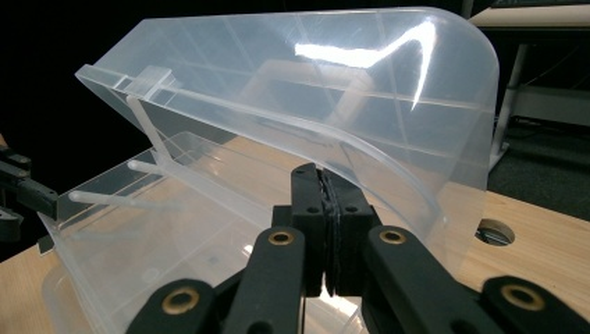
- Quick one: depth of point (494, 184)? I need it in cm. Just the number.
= 143.9
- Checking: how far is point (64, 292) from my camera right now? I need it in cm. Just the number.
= 29.5
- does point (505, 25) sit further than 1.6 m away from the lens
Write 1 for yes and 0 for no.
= 0
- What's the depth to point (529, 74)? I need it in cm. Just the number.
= 153.0
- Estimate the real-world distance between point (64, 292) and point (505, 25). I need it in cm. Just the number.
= 118.3
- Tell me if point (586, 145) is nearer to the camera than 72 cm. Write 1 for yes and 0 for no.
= 0
